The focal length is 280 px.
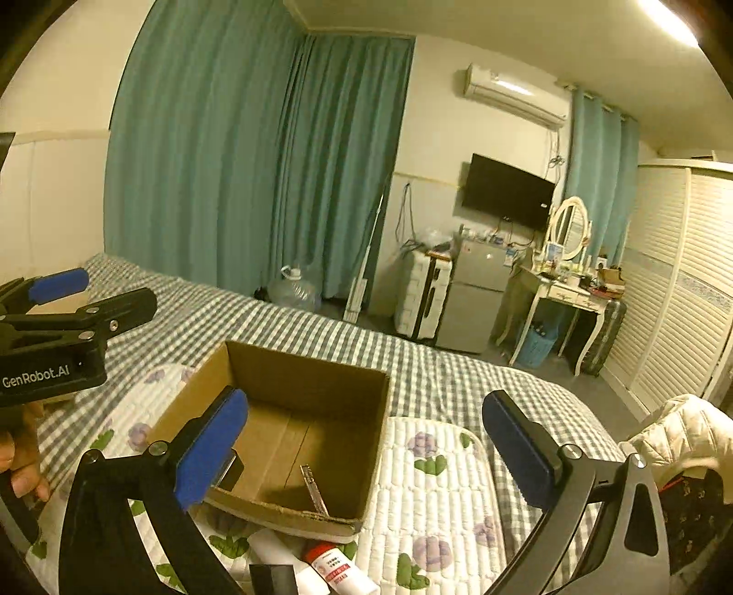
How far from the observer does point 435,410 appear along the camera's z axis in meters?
0.42

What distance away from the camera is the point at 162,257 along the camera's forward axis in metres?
1.07

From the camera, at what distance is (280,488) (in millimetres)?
270

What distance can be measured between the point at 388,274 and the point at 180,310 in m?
1.82

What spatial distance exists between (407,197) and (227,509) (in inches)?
83.55

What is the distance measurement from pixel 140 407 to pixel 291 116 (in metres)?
2.25

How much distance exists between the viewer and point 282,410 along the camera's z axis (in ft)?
1.22

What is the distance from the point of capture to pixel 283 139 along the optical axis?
6.158 feet

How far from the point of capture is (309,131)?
6.275 feet

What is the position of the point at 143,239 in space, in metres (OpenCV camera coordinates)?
(-0.973, -0.297, 0.919)

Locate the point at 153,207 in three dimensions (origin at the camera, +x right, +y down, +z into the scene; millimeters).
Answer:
(-939, -439, 923)

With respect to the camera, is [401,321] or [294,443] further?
[401,321]

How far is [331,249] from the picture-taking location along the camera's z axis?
2224 millimetres

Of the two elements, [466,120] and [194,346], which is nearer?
[194,346]

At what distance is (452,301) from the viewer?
1.84 m

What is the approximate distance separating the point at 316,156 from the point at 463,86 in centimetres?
132.2

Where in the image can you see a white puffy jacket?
[682,430]
